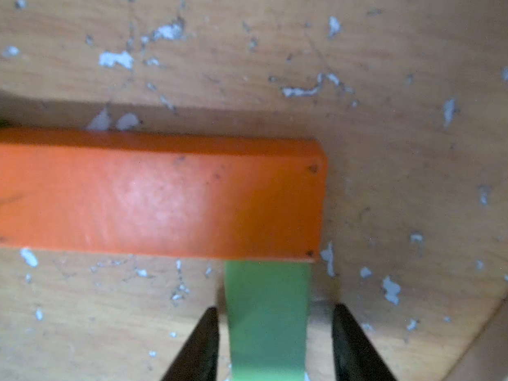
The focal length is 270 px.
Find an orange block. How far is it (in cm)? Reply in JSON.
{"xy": [127, 193], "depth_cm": 7.0}
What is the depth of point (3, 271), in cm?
9.5
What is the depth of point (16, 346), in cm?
10.6
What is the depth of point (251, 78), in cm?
7.3
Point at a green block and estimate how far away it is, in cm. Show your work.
Pixel: (266, 287)
Endpoints: (230, 336), (305, 336)
Apparent span = 305 − 230 = 75 px
Real span ≈ 2.4 cm
Depth = focal length × real span / apparent span = 270 × 2.4 / 75 = 8.6 cm
